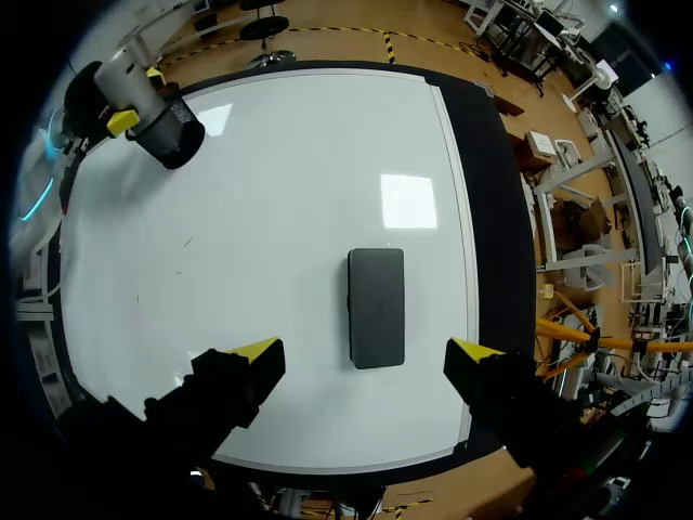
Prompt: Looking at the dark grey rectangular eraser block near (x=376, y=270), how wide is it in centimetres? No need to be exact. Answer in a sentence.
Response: The true width of the dark grey rectangular eraser block near (x=376, y=270) is 5 cm.

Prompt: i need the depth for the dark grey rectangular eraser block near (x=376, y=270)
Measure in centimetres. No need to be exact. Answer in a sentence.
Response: Along the camera's viewing axis, the dark grey rectangular eraser block near (x=376, y=270) is 19 cm out.

